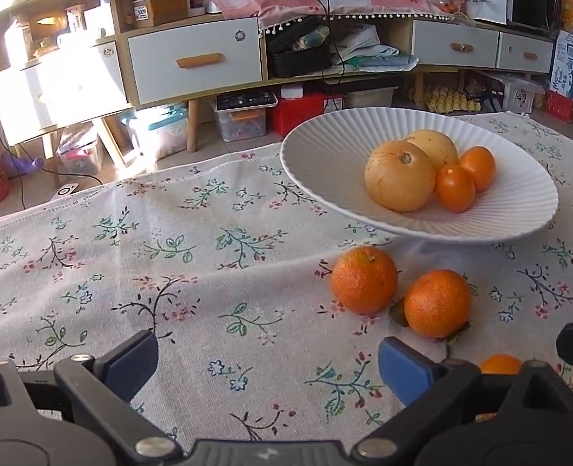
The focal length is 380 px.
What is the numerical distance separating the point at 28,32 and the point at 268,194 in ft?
3.18

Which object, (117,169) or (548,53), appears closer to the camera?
(117,169)

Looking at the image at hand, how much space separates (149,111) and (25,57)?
1.358 ft

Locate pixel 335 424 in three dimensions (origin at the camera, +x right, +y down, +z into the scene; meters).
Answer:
(0.023, 0.085, 0.152)

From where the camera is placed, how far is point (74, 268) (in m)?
0.23

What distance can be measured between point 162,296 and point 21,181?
3.733ft

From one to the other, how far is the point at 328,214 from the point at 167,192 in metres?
0.14

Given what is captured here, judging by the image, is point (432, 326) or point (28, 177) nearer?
point (432, 326)

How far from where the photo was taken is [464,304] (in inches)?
6.92

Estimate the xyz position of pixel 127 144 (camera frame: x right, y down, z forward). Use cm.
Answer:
(-49.5, -28.2, 108.4)

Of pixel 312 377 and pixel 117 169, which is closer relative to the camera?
pixel 312 377

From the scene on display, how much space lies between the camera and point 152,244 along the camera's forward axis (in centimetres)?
25.7

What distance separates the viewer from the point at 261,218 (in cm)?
28.1

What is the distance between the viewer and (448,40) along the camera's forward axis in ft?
3.78

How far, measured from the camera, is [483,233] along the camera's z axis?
206 mm

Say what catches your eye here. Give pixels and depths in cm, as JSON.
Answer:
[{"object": "smaller orange", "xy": [500, 364], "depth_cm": 14.3}, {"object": "white ribbed plate", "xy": [330, 158], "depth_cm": 28.9}, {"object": "flowered cloth", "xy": [178, 269], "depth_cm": 23.7}]

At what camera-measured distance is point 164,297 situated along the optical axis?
20.6 centimetres

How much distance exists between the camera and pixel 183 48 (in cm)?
89.9
